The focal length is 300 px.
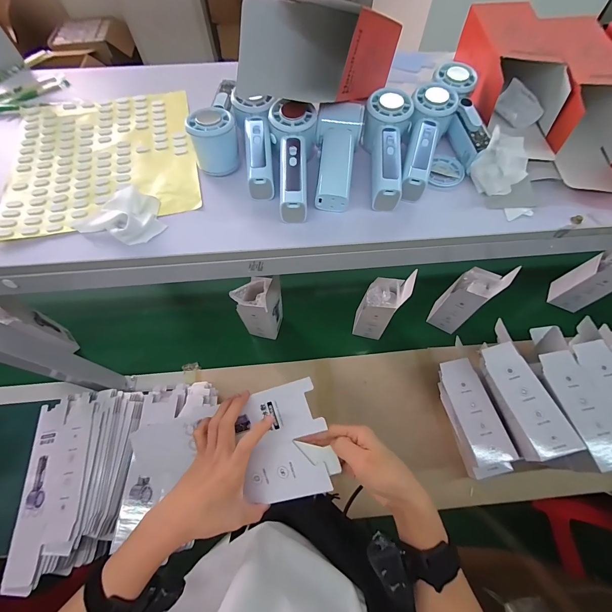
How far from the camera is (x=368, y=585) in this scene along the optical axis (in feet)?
1.273

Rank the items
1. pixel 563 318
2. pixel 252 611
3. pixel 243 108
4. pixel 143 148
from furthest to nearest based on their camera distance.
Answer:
pixel 563 318, pixel 143 148, pixel 243 108, pixel 252 611

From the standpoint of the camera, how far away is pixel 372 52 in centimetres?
36.8

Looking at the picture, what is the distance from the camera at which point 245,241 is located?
40.0 centimetres

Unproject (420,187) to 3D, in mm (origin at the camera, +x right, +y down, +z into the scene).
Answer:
(135, -140, 359)

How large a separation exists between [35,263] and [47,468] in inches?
18.34

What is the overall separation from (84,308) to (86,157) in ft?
1.632

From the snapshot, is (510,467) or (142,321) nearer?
(510,467)

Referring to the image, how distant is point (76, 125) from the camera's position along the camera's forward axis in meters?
0.442

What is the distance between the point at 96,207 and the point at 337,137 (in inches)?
12.25

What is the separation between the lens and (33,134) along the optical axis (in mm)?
429

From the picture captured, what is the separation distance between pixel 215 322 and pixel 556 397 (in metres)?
0.813

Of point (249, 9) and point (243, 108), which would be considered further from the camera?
point (243, 108)

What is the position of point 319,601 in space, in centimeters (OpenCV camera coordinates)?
(1.6, 34.3, 35.2)

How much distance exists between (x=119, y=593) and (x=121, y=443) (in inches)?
12.60

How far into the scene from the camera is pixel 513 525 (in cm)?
124.9

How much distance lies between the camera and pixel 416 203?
39.2 cm

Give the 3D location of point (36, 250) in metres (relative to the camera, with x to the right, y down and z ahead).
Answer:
(-0.308, -0.064, 0.347)

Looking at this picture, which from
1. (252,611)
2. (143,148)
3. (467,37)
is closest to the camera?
(252,611)

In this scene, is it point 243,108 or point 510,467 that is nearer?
point 243,108

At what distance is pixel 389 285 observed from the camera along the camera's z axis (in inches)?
25.77

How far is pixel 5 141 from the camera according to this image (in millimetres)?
417

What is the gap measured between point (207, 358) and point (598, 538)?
1412 millimetres
